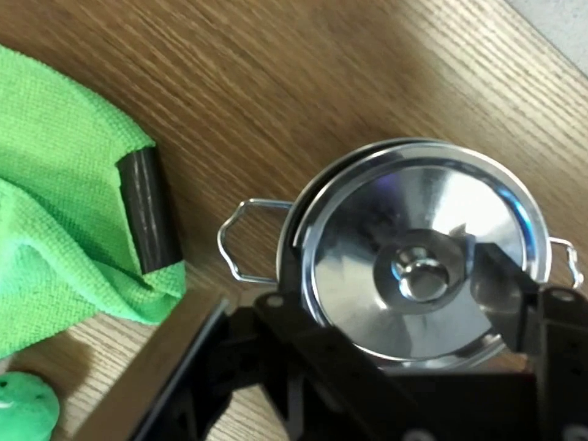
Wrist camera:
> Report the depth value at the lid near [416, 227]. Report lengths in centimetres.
17.1
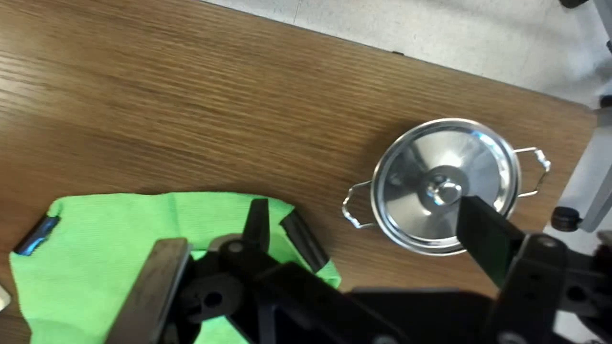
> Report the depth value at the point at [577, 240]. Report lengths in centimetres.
112.2
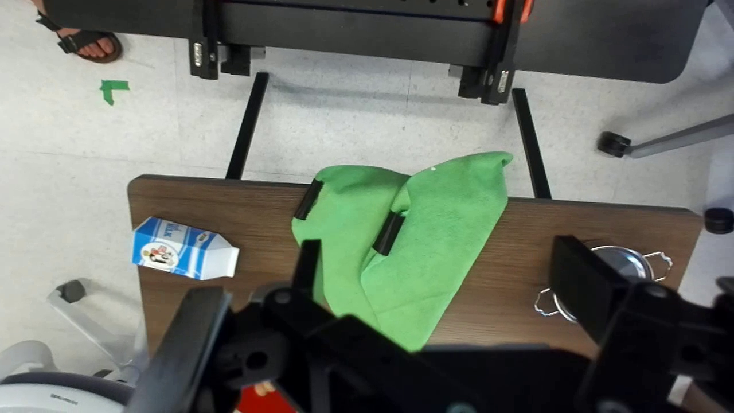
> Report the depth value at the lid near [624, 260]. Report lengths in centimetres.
47.3
